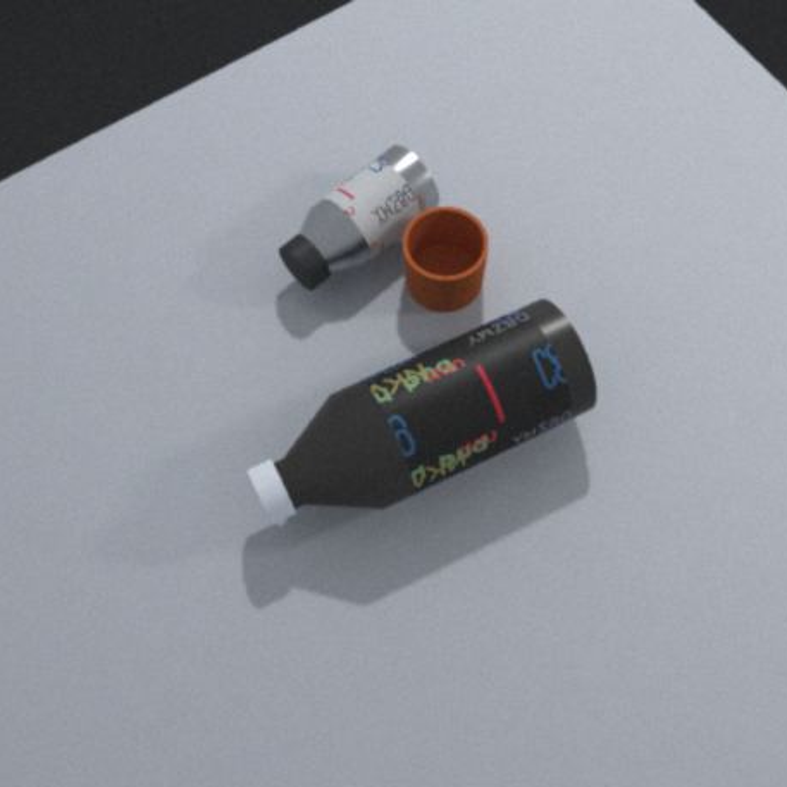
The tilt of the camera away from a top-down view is 24 deg.
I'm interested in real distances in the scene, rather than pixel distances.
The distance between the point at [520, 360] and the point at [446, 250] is 12 centimeters.
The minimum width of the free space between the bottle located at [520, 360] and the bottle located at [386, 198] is 7 centimeters.
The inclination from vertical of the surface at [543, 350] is 82 deg.
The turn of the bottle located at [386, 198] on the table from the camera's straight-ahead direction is 51 deg.
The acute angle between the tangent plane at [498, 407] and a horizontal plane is 37 deg.
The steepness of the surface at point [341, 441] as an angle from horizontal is 29 deg.
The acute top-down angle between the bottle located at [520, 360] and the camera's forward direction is 68 deg.
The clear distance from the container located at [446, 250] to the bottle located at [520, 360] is 3 centimeters.
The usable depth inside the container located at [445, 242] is 3 centimeters.
